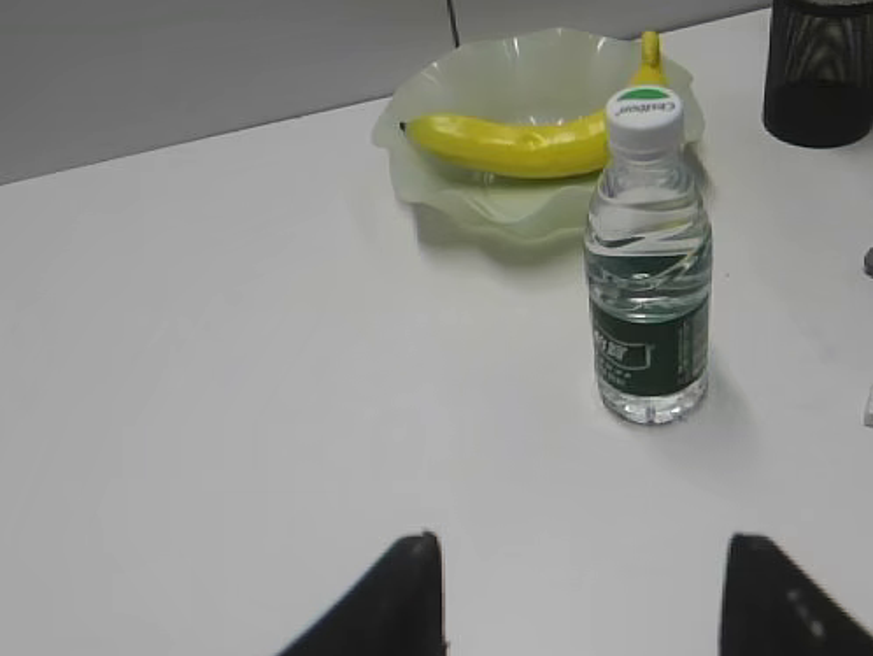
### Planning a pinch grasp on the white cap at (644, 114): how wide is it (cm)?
3 cm

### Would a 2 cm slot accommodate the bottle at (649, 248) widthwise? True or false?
False

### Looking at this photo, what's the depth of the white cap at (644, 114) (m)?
Approximately 0.33 m.

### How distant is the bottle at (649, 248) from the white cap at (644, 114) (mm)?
Somewhere around 53 mm.

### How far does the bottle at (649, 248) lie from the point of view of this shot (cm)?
Estimated at 35 cm.

